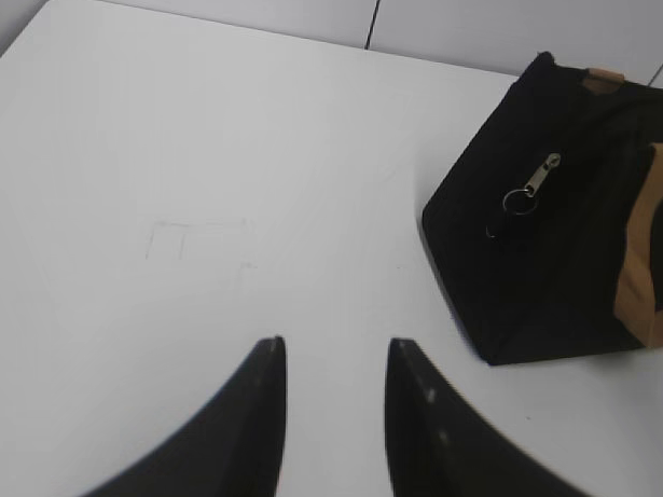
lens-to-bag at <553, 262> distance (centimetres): 35
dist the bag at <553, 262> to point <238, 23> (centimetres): 53
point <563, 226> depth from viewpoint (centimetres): 34
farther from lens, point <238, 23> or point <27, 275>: point <238, 23>
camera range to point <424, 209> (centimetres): 50
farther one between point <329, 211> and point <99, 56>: point <99, 56>
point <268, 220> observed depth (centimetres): 48
